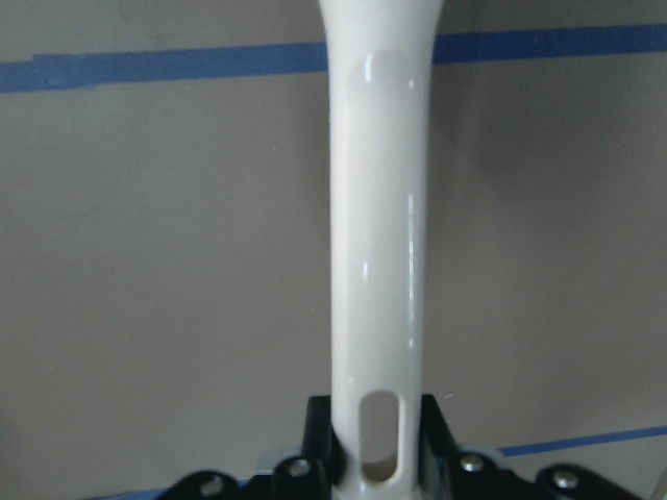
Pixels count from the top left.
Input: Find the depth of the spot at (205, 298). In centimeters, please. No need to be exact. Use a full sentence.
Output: The camera is separated from the spot at (205, 298) by 22 cm.
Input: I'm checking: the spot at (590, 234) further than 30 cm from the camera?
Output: no
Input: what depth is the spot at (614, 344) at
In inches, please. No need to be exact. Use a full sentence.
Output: From the lens, the spot at (614, 344) is about 11 in away.
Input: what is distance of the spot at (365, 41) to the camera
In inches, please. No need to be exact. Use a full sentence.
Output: From the lens, the spot at (365, 41) is about 4 in away.
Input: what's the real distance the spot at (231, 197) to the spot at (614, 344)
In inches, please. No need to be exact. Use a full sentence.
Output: A straight line from the spot at (231, 197) to the spot at (614, 344) would be 9 in long.
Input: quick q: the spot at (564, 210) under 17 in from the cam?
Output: yes
